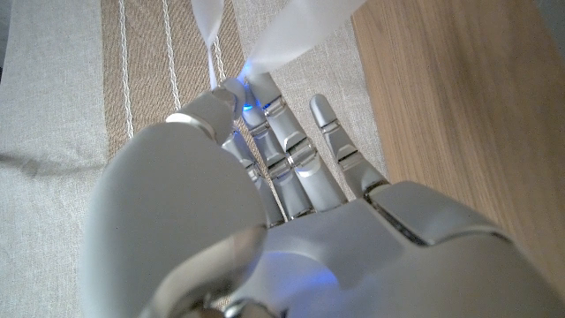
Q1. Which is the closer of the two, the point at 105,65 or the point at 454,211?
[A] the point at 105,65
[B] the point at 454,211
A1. B

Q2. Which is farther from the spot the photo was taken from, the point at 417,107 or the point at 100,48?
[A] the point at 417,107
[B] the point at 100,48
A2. B

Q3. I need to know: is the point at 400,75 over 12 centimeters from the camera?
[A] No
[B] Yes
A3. B

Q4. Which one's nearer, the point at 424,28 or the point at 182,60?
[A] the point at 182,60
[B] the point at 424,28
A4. B

